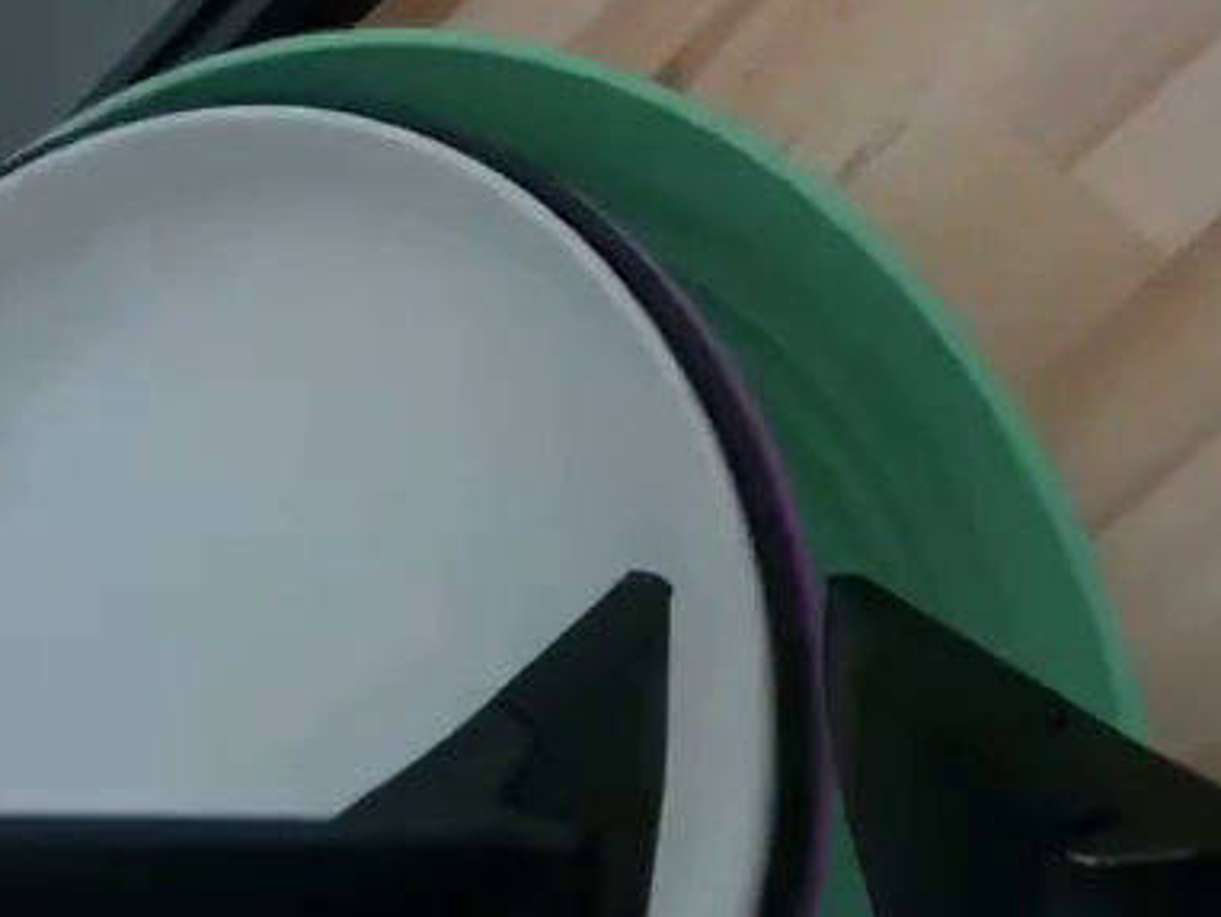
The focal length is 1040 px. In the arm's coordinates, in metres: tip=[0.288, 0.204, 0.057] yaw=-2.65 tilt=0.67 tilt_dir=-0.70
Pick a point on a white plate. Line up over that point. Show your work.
White plate: at (218, 455)
Spot straight below the gripper: (802, 652)
Gap right in the picture ≈ -0.106 m
Gap up in the picture ≈ 0.039 m
Picture right, in the arm's axes = (cos(yaw), sin(yaw)) = (cos(-2.65), sin(-2.65)) = (-0.882, -0.472)
Picture up, in the arm's axes = (-sin(yaw), cos(yaw)) = (0.472, -0.882)
Move = gap right * picture right + gap up * picture up = -0.106 * (-0.882, -0.472) + 0.039 * (0.472, -0.882) = (0.112, 0.016) m
Goal = tip + move = (0.288, 0.204) + (0.112, 0.016) = (0.400, 0.220) m
Length of the move = sqrt(0.112^2 + 0.016^2) = 0.113 m
Already lined up (within 0.02 m)? 0.113 >= 0.02, so no
